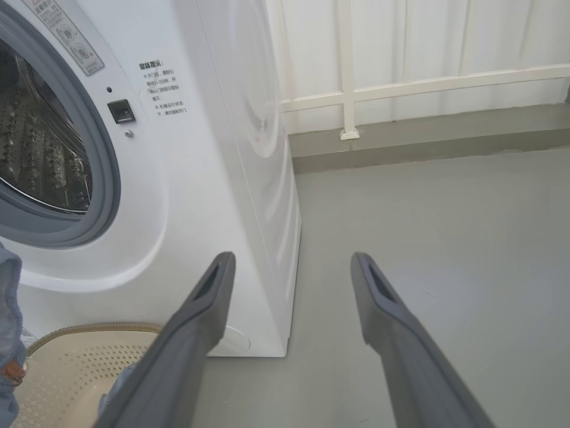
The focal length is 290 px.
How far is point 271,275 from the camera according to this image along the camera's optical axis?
442mm

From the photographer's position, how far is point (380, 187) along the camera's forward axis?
90.5 centimetres

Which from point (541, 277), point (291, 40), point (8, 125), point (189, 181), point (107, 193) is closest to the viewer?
point (189, 181)

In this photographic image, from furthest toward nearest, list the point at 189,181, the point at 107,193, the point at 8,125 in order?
the point at 8,125 > the point at 107,193 > the point at 189,181

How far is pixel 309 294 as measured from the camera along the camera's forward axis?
0.625 meters

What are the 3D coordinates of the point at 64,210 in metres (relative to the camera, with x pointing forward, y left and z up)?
(0.461, 0.355, 0.006)

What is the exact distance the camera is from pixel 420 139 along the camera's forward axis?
3.156ft

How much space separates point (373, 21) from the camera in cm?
87.9

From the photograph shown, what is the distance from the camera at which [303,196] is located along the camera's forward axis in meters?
0.957

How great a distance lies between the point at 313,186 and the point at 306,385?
0.643m

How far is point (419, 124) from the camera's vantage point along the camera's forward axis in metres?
1.061

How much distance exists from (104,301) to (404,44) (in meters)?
1.047

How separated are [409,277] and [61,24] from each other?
658 mm

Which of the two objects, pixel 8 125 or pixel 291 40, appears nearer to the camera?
pixel 8 125

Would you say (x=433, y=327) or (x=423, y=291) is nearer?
(x=433, y=327)

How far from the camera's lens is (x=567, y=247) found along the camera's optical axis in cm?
58.4

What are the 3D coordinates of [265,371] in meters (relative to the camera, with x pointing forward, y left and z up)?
(0.510, 0.033, -0.277)

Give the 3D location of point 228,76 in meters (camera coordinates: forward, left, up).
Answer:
(0.309, 0.059, 0.147)

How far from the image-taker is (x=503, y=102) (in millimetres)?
1037

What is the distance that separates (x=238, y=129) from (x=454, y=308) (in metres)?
0.495

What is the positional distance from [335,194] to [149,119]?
2.359 ft

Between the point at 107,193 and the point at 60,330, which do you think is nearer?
the point at 107,193

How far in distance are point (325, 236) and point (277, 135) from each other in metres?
0.336
